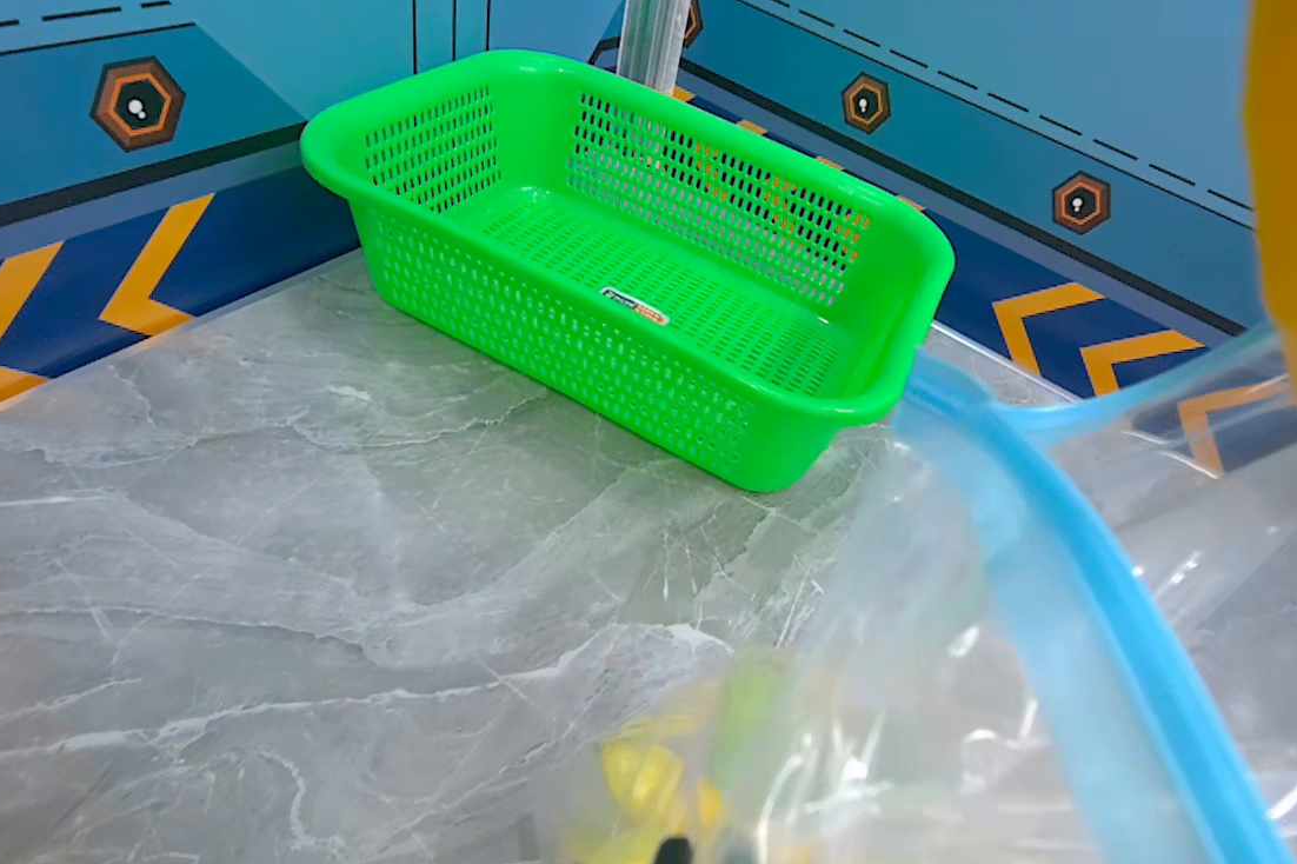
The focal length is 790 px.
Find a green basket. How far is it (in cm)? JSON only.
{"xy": [652, 257], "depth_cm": 62.5}
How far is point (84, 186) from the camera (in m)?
0.40
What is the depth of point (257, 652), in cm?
33.4
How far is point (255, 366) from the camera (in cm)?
44.5
